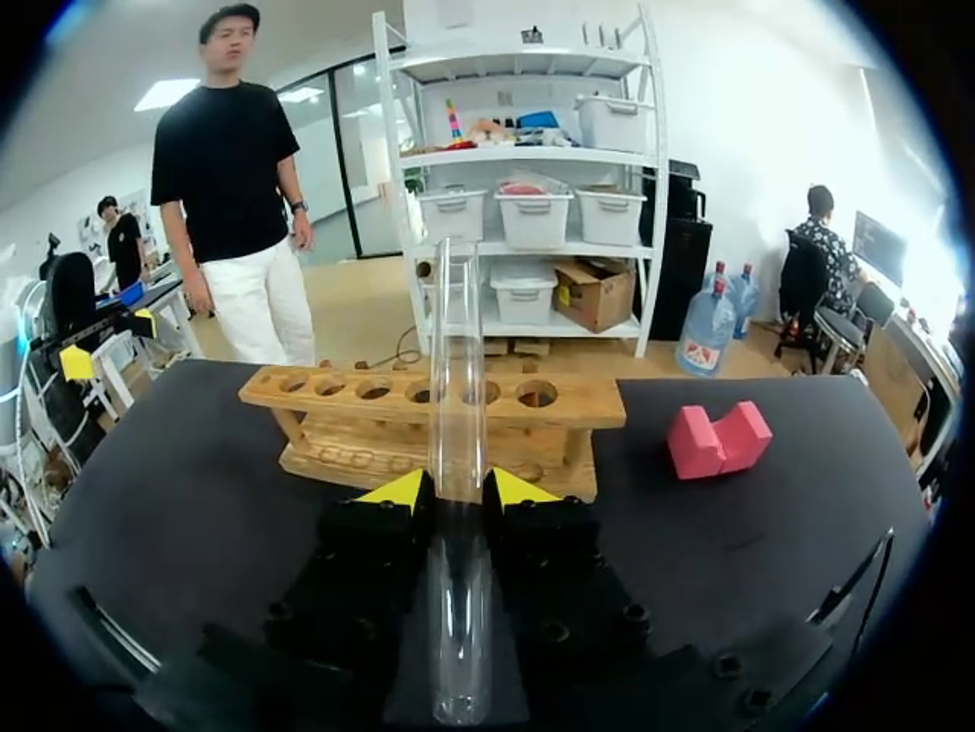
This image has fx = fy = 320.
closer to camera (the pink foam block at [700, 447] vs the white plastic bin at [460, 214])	The pink foam block
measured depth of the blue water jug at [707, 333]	1.20 metres
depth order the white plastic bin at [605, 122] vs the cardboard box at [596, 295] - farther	The cardboard box
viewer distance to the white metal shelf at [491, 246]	1.31 metres
